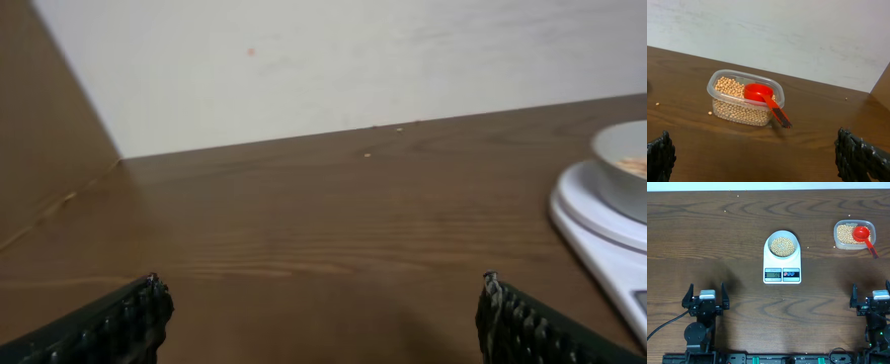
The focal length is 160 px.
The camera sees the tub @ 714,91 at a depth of 0.301 m.
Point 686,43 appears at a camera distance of 0.552 m.
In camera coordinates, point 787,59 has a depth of 0.627 m.
